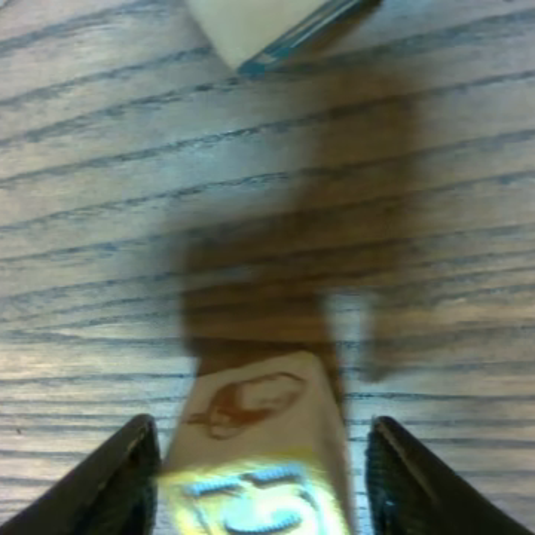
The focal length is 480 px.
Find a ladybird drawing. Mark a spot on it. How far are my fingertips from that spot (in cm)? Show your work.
Where the fingertips would meet: pixel (259, 442), depth ~ 9.5 cm
Ladybird drawing: pixel (250, 400), depth ~ 9.6 cm
Ahead = object depth - fingertip depth = 9.6 - 9.5 = 0.1 cm
Right of the fingertips ~ -0.2 cm
Down from the fingertips ~ -0.8 cm
Total distance = sqrt(ahead**2 + right**2 + down**2) = sqrt(0.1**2 + (-0.2)**2 + (-0.8)**2) = 0.8 cm
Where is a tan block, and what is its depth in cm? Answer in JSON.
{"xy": [253, 480], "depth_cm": 7.9}
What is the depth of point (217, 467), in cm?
8.0
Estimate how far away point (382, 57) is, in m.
0.08
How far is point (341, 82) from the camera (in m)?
0.09
